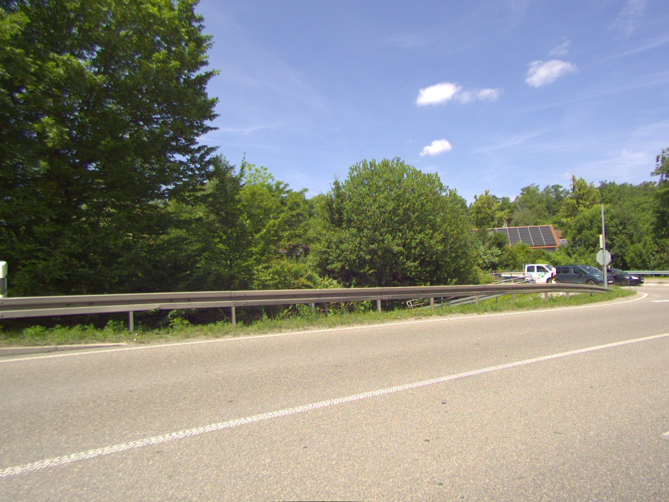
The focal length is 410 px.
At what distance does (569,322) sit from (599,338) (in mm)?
1935

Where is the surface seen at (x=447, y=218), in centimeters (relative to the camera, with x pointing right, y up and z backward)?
(612, 169, -2262)

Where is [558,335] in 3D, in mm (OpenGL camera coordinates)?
(4414, -1593, -8239)

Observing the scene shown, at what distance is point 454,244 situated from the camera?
2301 centimetres

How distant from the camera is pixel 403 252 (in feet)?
70.9

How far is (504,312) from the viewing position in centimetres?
1156

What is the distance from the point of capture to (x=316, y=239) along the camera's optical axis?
74.7ft

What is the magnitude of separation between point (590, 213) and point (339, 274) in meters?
52.2

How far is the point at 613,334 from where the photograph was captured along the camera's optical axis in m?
8.31

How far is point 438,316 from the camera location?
1040 centimetres

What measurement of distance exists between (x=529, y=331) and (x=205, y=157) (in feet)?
31.0

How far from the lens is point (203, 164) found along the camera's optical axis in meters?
12.3

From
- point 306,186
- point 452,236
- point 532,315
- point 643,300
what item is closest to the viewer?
point 532,315

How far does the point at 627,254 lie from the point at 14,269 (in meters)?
57.0

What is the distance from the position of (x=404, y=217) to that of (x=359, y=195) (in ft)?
8.81

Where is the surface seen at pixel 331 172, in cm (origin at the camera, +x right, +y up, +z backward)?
(-17, 420, -2306)

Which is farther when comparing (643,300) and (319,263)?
(319,263)

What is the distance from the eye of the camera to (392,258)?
22.1 metres

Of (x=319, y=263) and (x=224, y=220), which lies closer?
(x=224, y=220)

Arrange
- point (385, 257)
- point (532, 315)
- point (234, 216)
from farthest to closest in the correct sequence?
point (385, 257) → point (234, 216) → point (532, 315)

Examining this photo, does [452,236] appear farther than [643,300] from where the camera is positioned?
Yes

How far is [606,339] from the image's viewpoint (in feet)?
25.9

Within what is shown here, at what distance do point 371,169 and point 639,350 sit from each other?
19.1 m
